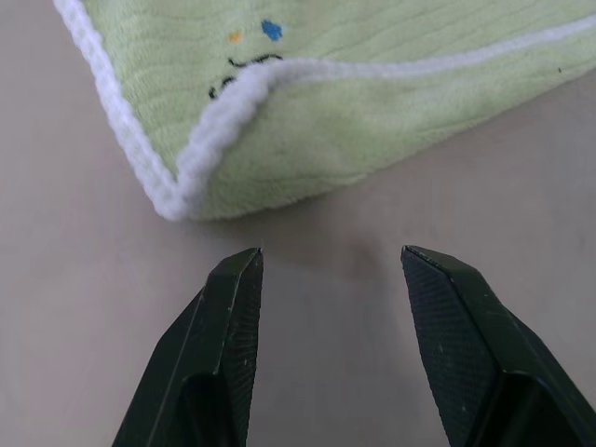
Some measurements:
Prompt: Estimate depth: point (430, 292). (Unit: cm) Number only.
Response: 8.5

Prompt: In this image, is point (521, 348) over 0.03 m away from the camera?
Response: yes

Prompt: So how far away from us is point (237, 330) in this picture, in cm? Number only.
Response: 7.1

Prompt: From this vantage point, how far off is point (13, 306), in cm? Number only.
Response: 11.3

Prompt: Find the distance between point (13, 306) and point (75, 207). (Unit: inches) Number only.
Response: 1.4

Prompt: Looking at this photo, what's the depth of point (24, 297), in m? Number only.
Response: 0.115

